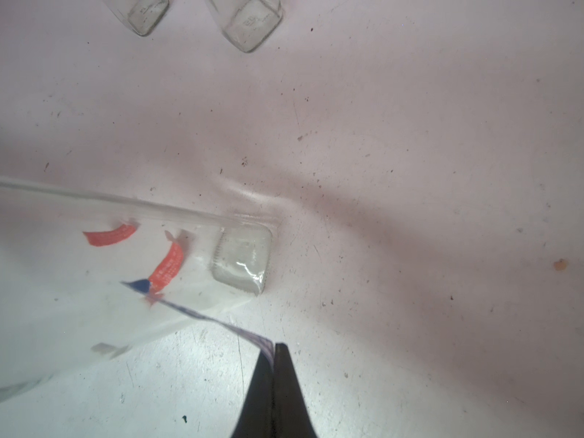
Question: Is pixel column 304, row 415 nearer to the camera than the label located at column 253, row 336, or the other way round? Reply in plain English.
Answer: Pixel column 304, row 415 sits closer.

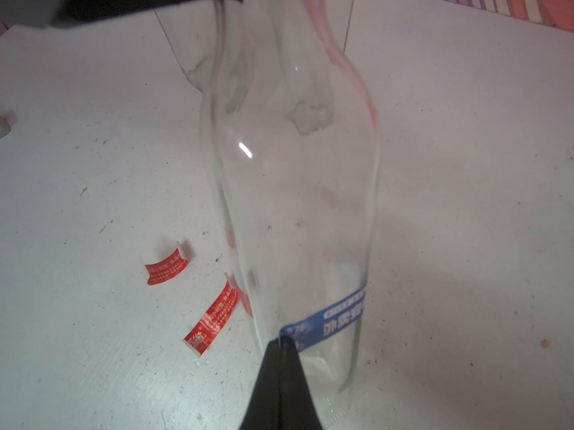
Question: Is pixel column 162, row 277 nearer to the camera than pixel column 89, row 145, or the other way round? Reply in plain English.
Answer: Pixel column 162, row 277 sits closer.

